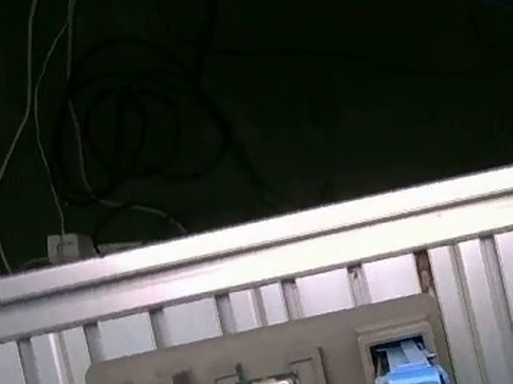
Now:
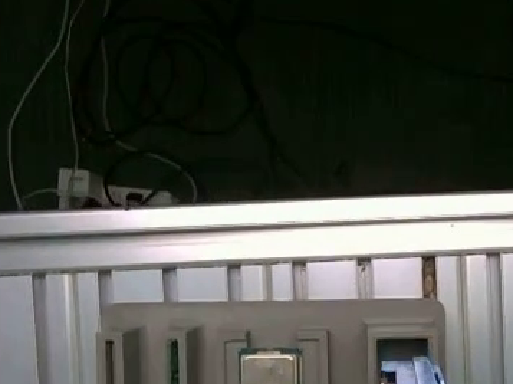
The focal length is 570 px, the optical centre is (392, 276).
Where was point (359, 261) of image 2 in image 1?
[350, 268]
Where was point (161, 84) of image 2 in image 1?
[134, 136]
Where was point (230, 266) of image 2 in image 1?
[218, 297]
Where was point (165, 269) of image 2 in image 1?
[152, 311]
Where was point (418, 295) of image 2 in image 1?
[413, 292]
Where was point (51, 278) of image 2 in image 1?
[36, 340]
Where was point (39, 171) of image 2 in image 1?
[28, 243]
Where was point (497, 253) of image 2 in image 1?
[491, 235]
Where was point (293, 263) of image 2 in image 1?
[282, 282]
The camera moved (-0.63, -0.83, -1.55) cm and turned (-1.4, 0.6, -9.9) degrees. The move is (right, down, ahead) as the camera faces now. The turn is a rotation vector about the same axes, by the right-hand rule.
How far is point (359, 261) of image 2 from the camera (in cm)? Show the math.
In image 1: (350, 268)
Lens distortion: small
With the camera's turn undone = (350, 268) rotated by (1.4, -0.6, 9.9) degrees = (347, 246)
Disparity in y = 246 − 261 = -15 px
Pixels from centre = 246 − 276 = -30 px
Depth = (focal length × move down − pixels from centre × move ahead) ÷ disparity = (570 × (-0.83) − (-30) × (-1.55)) ÷ (-15) = (-473.1 − 46.5) ÷ (-15) = -519.6 ÷ (-15) = 34.6 cm
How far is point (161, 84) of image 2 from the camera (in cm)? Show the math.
In image 1: (134, 136)
Lens distortion: small
With the camera's turn undone = (134, 136) rotated by (1.4, -0.6, 9.9) degrees = (154, 77)
Disparity in x = 154 − 161 = -7 px, too small to triangulate
Depth ≈ 115.3 cm
